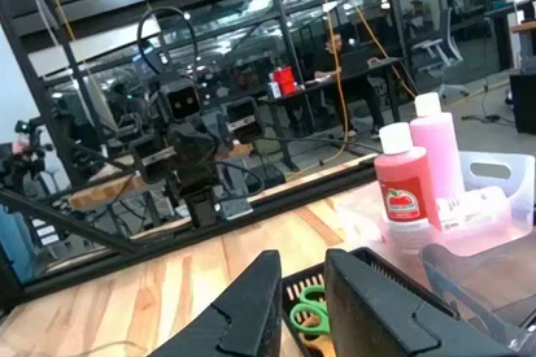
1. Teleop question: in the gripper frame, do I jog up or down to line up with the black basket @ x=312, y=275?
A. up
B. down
B
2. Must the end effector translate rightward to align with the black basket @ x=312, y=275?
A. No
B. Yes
B
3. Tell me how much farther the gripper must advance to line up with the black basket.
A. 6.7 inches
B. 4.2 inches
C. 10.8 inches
C
